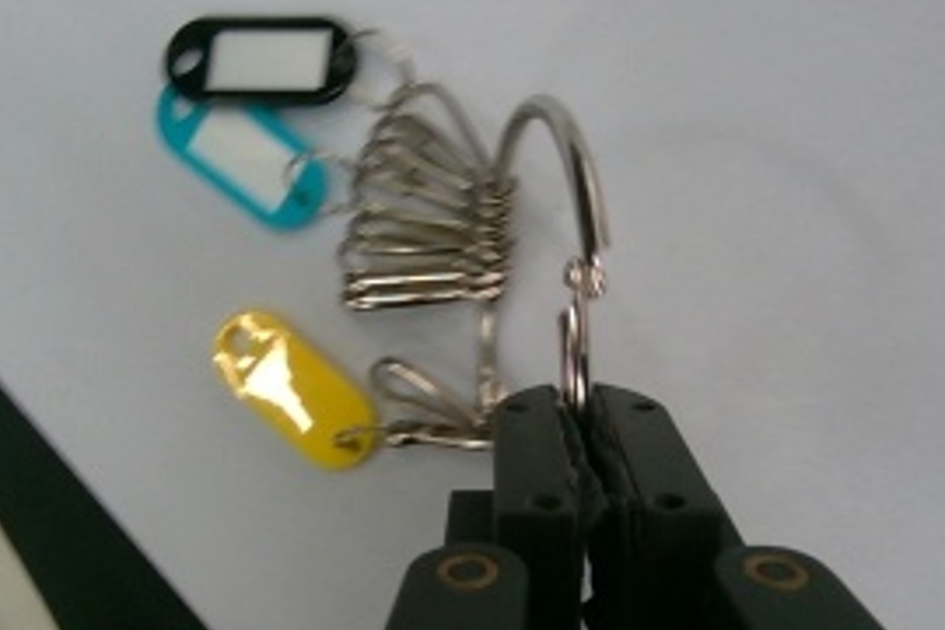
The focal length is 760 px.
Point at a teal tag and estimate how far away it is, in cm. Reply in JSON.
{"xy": [236, 155], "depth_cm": 18.1}
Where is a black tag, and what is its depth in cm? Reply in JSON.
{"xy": [260, 57], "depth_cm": 17.7}
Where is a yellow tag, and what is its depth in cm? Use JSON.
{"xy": [292, 390], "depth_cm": 18.2}
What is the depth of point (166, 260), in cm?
19.1
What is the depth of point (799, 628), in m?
0.063
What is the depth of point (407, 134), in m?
0.171
